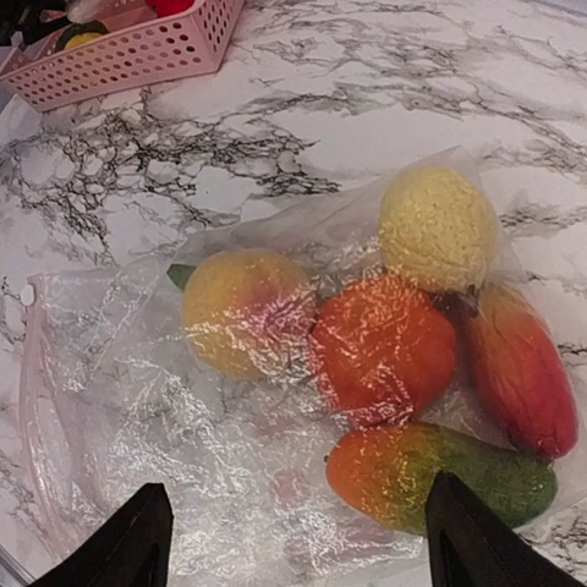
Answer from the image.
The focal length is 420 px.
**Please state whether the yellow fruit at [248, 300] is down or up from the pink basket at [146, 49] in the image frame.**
down

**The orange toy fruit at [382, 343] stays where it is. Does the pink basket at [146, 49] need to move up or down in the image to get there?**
down

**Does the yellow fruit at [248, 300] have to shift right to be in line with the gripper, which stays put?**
yes

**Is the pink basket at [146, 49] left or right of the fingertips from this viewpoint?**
left

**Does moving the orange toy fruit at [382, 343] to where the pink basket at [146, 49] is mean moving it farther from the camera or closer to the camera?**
farther

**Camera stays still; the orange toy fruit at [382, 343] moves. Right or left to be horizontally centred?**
left

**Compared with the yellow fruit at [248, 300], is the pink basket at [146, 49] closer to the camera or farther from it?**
farther

